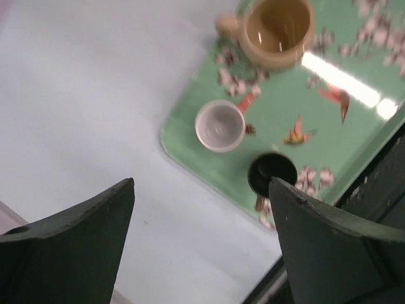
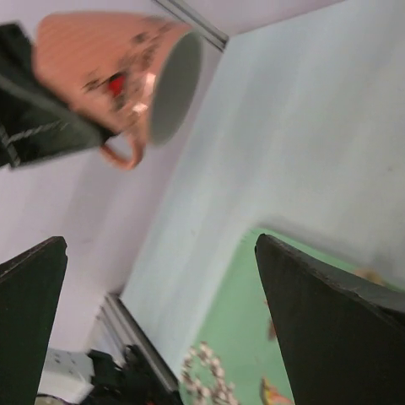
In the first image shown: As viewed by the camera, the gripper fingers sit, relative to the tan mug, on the left.
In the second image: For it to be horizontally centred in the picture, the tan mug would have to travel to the right.
